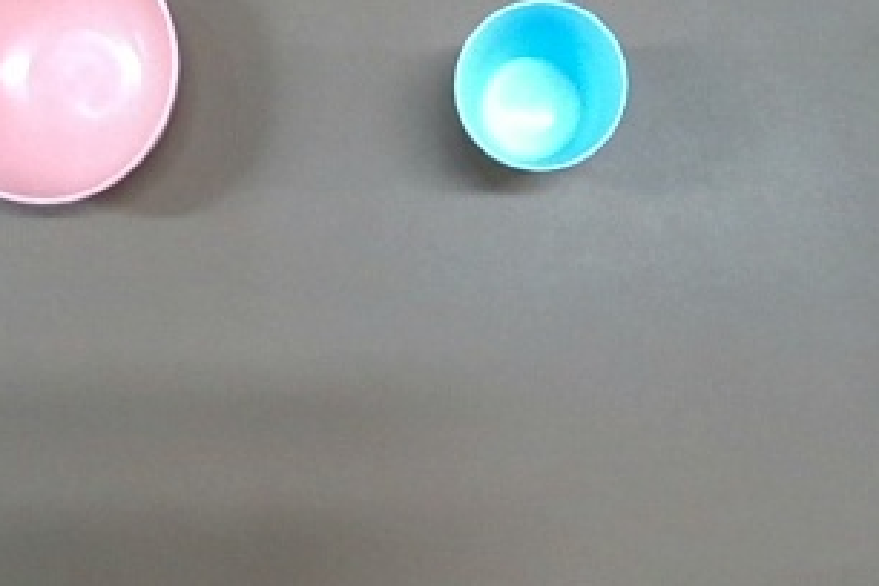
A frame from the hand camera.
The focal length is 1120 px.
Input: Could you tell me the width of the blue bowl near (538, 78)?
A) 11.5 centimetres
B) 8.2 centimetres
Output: B
